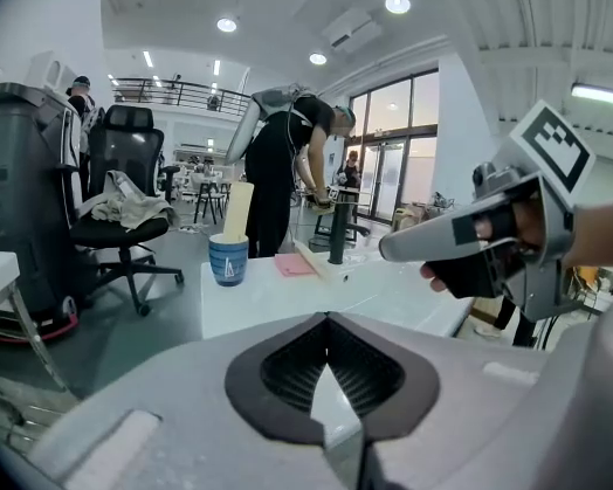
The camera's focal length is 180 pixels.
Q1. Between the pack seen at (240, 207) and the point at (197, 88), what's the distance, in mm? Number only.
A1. 6779

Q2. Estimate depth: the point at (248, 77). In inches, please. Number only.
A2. 175.1

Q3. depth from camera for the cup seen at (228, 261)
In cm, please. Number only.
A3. 31.9

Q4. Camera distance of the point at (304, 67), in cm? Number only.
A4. 439.6

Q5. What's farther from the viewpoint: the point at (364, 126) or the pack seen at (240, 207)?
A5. point at (364, 126)

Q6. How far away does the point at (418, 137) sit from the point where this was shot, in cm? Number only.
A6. 350.4

